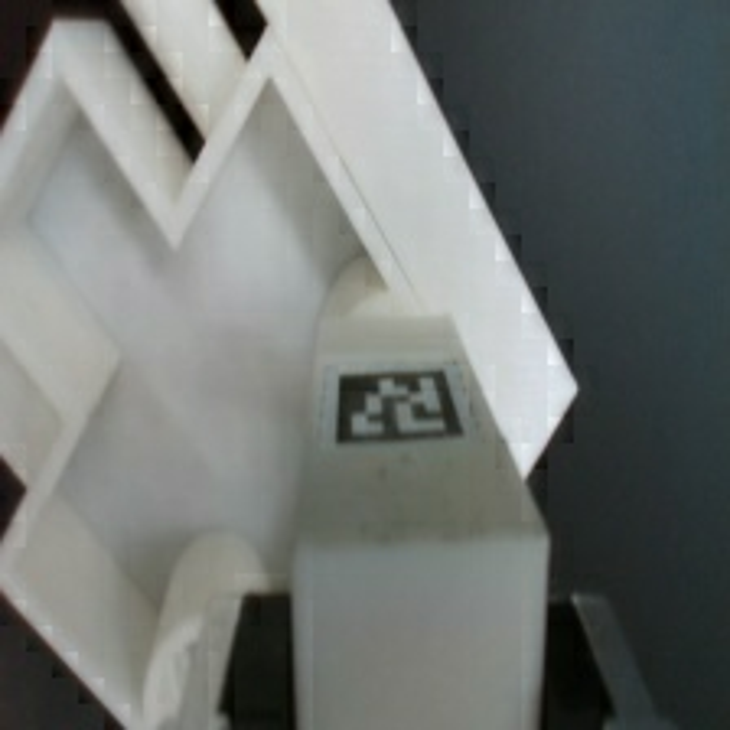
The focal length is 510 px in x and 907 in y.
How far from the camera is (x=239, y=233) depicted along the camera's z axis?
148mm

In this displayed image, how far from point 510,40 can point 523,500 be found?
0.10 metres

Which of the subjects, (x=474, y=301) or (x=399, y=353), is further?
(x=474, y=301)

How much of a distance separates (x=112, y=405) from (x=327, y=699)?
0.11 metres

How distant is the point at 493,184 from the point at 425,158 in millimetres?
42

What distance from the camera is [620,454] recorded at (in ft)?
0.58

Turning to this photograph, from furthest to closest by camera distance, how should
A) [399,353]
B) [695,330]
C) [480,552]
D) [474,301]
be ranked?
[695,330]
[474,301]
[399,353]
[480,552]

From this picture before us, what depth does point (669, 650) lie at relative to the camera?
0.20 meters

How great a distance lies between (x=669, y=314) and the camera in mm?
170

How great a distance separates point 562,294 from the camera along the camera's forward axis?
0.16 metres

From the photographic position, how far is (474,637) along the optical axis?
0.218 feet

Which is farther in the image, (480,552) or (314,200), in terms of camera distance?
(314,200)

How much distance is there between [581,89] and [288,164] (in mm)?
87

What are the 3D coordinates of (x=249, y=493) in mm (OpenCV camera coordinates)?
(-38, 24, 163)

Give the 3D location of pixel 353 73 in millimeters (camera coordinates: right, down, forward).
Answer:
(-4, -36, 116)

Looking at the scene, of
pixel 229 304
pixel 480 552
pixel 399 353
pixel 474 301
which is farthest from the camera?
pixel 229 304

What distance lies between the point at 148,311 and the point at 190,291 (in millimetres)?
12

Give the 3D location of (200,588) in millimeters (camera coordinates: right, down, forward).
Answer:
(-49, 37, 149)

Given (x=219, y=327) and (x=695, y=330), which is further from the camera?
(x=695, y=330)

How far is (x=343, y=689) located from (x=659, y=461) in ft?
0.51

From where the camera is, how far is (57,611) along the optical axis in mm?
139

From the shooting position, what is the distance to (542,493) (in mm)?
177

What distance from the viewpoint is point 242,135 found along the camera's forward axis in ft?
0.47
